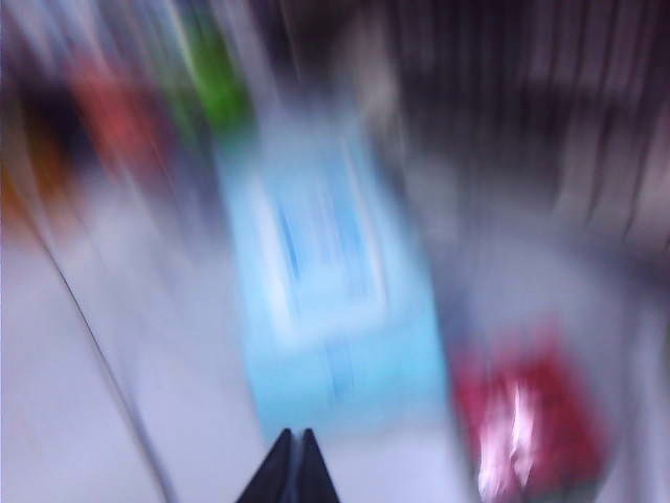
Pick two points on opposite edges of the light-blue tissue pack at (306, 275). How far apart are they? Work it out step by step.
True size ≈ 13.6 cm
Opposite edges: (238, 287), (423, 255)
Apparent size = sqrt((423 - 238)^2 + (287 - 255)^2) = 188 px
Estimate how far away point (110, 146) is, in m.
0.431
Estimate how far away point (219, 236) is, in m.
0.422
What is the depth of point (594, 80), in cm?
35.2
